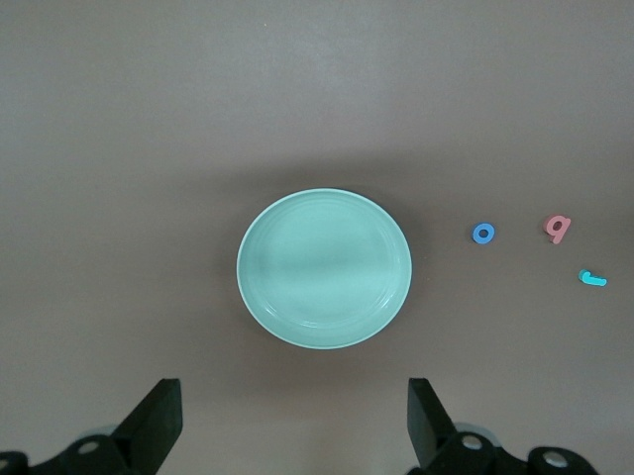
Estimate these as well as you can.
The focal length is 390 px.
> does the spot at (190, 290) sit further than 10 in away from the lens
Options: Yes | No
Yes
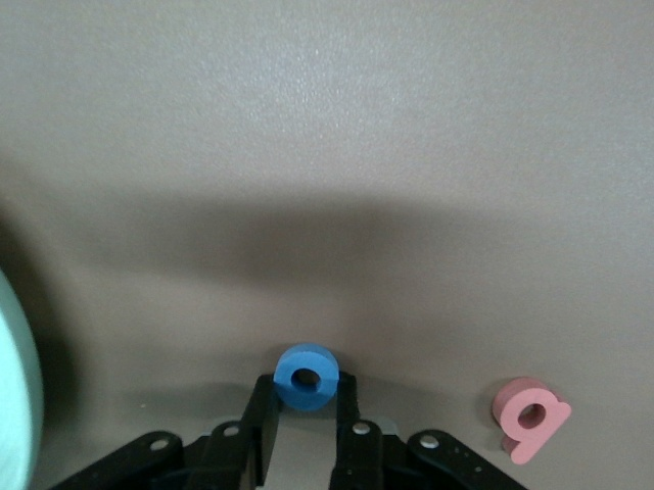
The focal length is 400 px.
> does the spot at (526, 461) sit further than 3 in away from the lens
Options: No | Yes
Yes
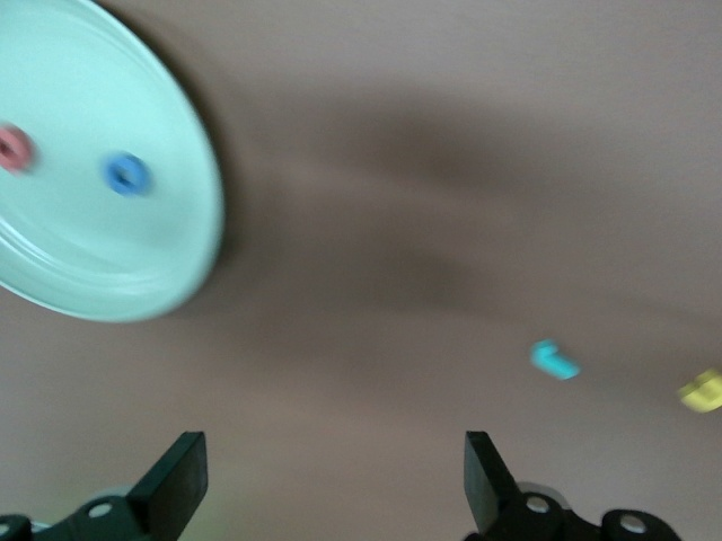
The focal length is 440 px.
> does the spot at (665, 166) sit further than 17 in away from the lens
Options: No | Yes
No
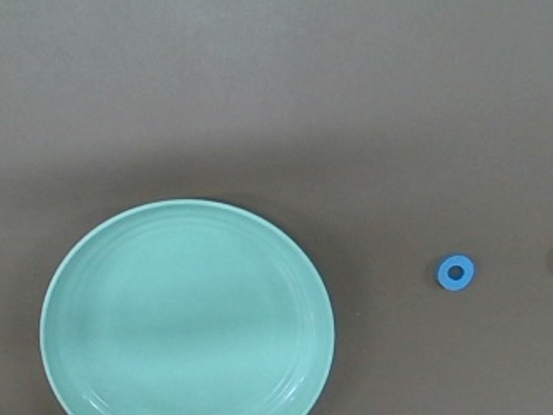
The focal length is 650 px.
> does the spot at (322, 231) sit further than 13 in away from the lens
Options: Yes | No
Yes
